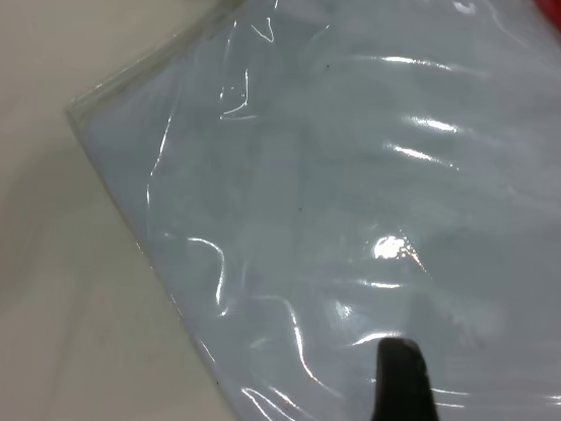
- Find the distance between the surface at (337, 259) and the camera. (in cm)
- 30.2 centimeters.
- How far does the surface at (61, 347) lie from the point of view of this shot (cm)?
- 32.6 centimeters.
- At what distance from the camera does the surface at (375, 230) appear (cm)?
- 29.9 centimeters.
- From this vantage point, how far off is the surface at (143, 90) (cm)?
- 33.3 centimeters.
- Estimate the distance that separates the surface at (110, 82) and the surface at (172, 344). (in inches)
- 5.7 inches.
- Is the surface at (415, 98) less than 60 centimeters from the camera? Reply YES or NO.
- YES.
